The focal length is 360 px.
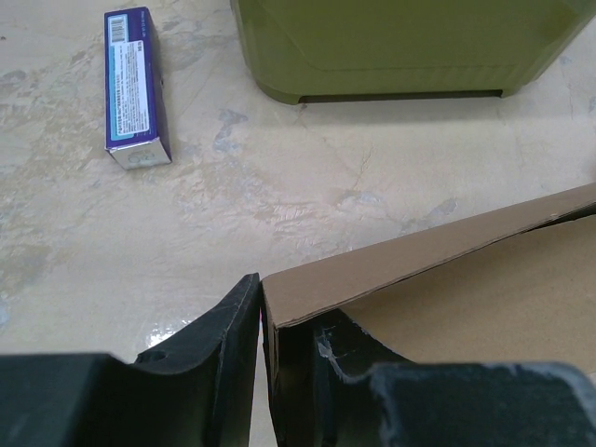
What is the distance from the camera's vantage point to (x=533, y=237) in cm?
19.2

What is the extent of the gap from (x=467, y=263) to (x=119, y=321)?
0.907 ft

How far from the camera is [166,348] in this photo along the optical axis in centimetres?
7.8

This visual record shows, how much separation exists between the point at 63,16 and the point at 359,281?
1.772 ft

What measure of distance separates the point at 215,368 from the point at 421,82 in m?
0.38

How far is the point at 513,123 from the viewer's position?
0.40 meters

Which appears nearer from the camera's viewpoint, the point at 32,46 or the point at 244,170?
the point at 244,170

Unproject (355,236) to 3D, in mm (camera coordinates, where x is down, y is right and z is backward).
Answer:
(9, 48, -345)

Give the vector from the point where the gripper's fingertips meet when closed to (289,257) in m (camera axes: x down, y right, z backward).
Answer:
(0.004, -0.005, -0.186)

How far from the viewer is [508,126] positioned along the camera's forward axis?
0.40 metres

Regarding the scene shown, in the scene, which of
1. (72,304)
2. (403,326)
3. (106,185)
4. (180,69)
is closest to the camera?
(403,326)

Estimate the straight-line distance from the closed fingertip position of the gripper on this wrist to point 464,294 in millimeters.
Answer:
92

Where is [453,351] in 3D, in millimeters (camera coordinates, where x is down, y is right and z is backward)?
(58, 69, -167)

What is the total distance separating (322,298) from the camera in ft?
0.38

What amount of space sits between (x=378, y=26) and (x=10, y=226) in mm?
379

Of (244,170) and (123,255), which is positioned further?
(244,170)

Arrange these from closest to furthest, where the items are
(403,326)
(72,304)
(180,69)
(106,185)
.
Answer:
(403,326), (72,304), (106,185), (180,69)

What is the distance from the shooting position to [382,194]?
0.36 metres

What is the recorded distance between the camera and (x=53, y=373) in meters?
0.03

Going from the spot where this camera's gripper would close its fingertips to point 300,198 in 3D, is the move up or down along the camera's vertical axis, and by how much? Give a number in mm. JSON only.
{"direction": "up", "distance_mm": 52}

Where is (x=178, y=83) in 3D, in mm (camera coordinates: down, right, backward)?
(-164, -144, -412)

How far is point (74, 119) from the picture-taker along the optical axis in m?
0.39

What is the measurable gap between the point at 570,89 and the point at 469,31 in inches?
8.12

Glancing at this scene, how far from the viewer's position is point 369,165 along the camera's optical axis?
1.234 ft

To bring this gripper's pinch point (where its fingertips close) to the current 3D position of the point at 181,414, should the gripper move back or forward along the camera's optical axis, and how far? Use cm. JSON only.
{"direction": "back", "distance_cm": 9.6}

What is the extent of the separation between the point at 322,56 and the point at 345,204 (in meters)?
0.14
